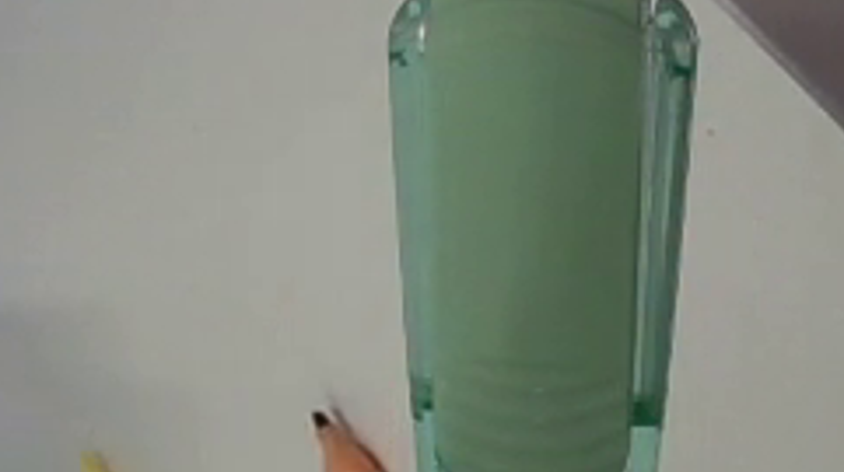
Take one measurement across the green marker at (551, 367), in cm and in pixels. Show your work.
Physical span ≈ 2.5 cm
Edges: (411, 367), (667, 367)
Span in pixels = 667 - 411 = 256 px
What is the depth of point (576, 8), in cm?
11.8
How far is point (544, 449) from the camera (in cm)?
13.6
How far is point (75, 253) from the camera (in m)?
0.551
